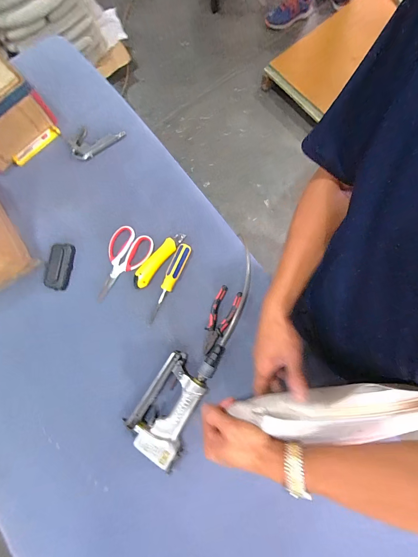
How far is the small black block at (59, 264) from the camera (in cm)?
59.9
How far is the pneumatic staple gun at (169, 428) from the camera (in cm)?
53.3
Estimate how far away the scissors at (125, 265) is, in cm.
59.1
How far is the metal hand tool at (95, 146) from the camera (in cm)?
65.2
